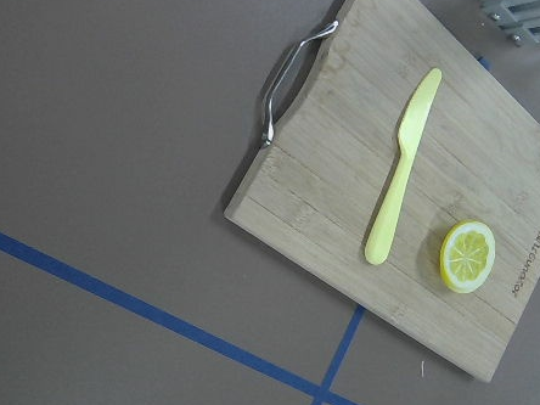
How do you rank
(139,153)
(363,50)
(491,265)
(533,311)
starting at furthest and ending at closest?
(533,311), (491,265), (363,50), (139,153)

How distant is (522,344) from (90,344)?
0.445 metres

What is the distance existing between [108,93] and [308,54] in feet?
0.535

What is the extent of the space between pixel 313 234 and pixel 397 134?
0.374ft

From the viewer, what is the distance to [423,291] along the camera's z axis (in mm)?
517

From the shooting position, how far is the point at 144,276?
403 mm

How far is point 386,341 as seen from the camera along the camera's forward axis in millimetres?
521

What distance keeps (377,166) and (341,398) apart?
0.203 m

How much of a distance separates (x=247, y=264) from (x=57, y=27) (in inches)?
8.68

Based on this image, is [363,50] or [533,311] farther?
[533,311]

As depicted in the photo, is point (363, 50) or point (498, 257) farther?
point (498, 257)

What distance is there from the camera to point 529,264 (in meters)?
0.583

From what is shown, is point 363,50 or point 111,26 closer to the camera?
point 111,26

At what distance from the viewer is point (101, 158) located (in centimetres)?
37.7

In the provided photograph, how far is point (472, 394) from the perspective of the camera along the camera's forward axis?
582 mm

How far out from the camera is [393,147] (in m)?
0.483

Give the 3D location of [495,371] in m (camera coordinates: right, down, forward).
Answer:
(0.225, 0.169, 0.595)

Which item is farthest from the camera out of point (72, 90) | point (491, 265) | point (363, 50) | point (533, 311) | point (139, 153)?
point (533, 311)

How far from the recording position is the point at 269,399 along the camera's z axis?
46.7 centimetres

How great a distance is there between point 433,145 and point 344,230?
0.115 metres

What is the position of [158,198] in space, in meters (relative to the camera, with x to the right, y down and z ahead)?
(-0.080, -0.003, 0.401)

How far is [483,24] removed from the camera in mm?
534

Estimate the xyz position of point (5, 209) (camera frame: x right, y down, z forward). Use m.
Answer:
(-0.170, 0.005, 0.352)
